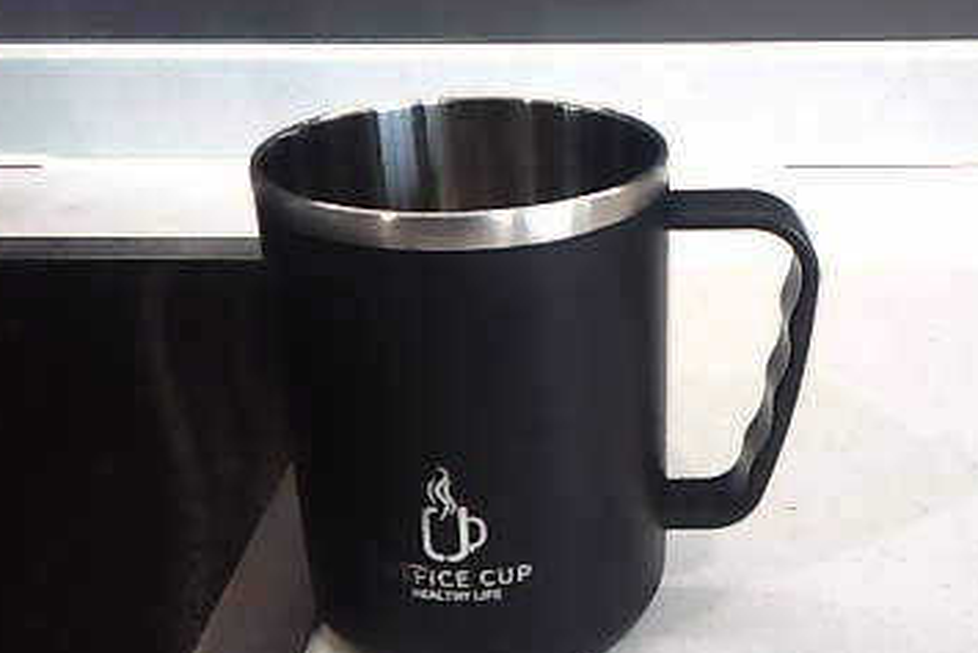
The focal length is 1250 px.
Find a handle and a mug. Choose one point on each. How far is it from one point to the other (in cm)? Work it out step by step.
Handle: at (695, 502), depth ≈ 28.3 cm
Mug: at (464, 246), depth ≈ 21.9 cm
Offset in the image plane ≈ 6.8 cm
Depth offset = 28.3 - 21.9 = 6.4 cm
Distance = √(offset in the image plane² + depth offset²) = √(6.8² + 6.4²) = 9.3 cm
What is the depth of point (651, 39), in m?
0.602
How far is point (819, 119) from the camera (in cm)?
59.8
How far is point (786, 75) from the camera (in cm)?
59.0
